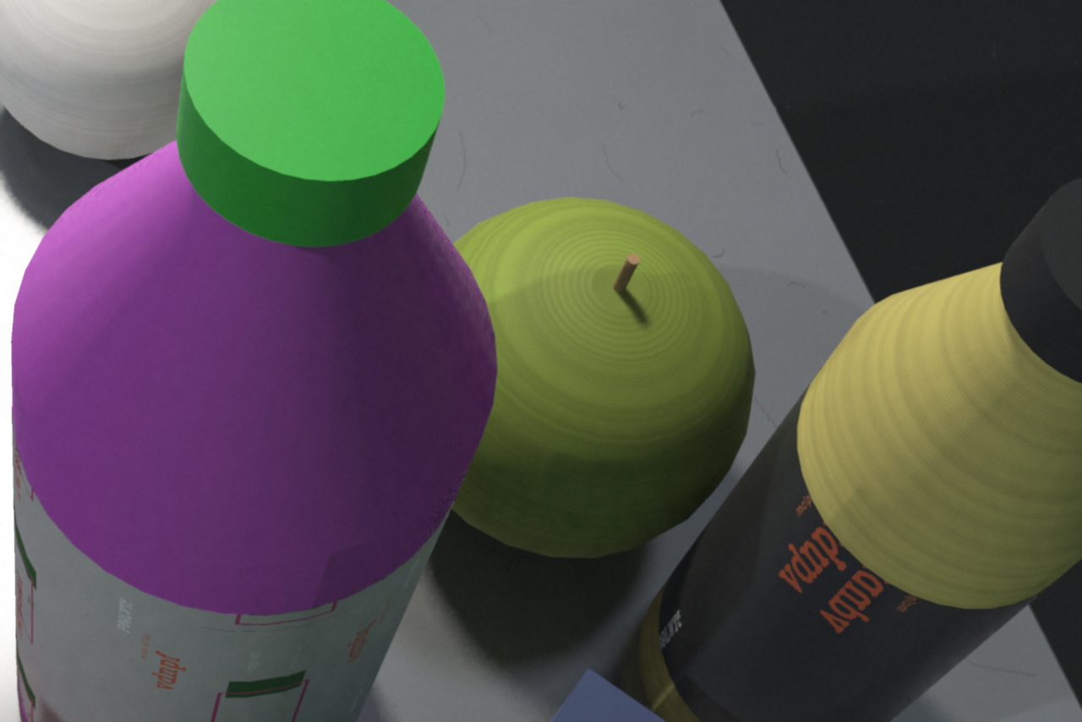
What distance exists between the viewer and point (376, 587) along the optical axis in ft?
0.853

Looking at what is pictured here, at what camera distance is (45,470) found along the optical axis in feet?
0.791

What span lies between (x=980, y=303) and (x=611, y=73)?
0.217 metres

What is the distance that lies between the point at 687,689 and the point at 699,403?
61 millimetres

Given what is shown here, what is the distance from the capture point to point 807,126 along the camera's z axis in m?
1.657

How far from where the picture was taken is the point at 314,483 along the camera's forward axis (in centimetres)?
23.1

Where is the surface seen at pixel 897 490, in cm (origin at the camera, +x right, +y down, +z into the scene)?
(5.7, 2.1, 28.5)

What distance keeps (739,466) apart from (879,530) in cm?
13.0

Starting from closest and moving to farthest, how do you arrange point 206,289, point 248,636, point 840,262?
1. point 206,289
2. point 248,636
3. point 840,262

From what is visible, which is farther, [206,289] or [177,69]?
[177,69]

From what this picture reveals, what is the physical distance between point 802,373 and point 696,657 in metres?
0.104

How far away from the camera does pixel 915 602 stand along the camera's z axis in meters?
0.300

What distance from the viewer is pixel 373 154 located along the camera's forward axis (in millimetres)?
200

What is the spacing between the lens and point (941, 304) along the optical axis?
284mm

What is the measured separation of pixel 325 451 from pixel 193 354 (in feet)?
0.070

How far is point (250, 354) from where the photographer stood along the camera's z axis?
0.720ft

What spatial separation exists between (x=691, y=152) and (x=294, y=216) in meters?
0.277

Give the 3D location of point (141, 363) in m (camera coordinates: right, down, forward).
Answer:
(-0.050, 0.000, 0.224)

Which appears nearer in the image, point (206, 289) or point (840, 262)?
point (206, 289)

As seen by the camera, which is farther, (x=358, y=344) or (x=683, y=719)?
(x=683, y=719)

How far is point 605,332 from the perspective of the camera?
13.60 inches

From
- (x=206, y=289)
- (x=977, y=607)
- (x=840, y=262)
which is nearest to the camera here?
(x=206, y=289)

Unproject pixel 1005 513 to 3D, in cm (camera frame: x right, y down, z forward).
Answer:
(7.3, 2.4, 28.0)
